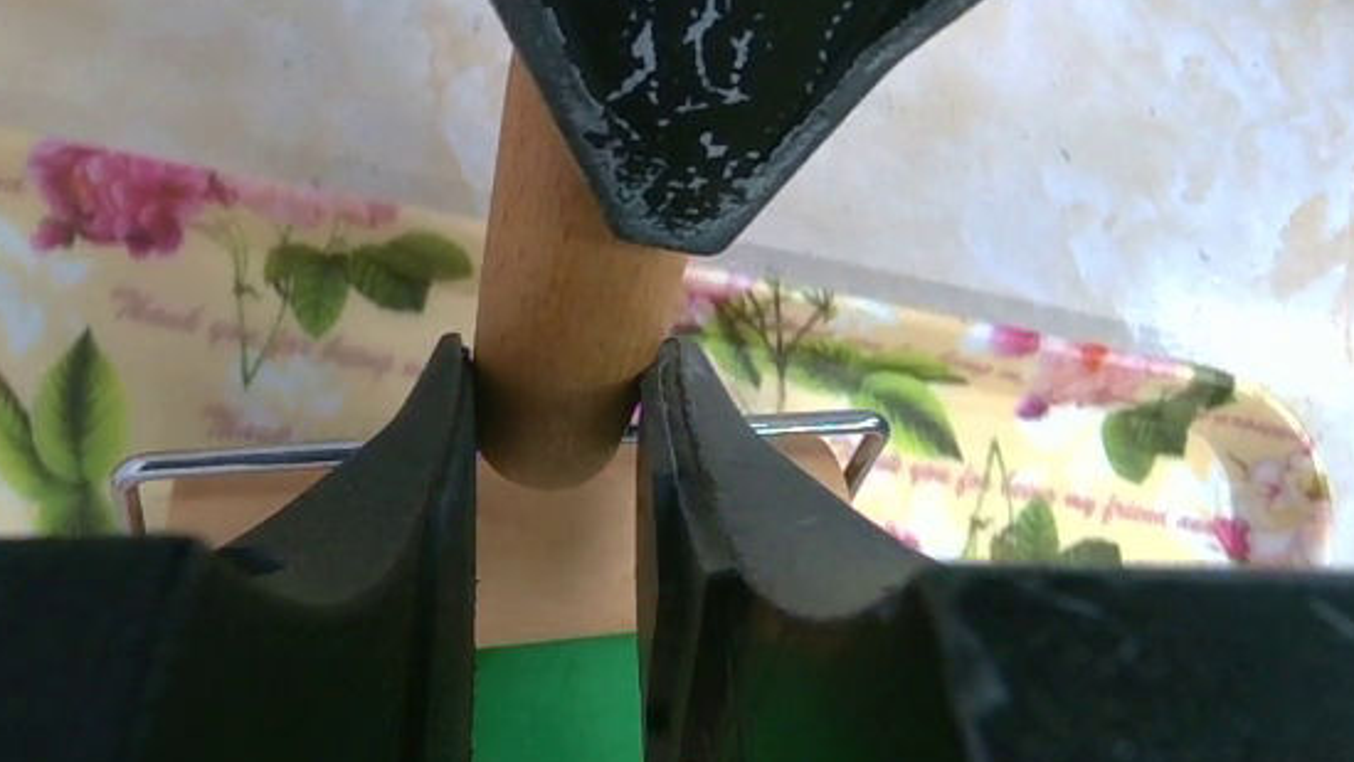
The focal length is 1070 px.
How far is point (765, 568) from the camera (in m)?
0.077
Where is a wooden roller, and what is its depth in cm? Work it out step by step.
Pixel: (578, 292)
Edge pixels: (483, 269), (679, 295)
Size in pixels = √((679 - 483)² + (295 - 269)²) = 198 px
Actual size ≈ 2.2 cm
Distance = focal length · actual size / size in pixels = 1070 · 2.2 / 198 = 11.9 cm
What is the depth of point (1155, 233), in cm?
23.6
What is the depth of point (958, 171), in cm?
22.9
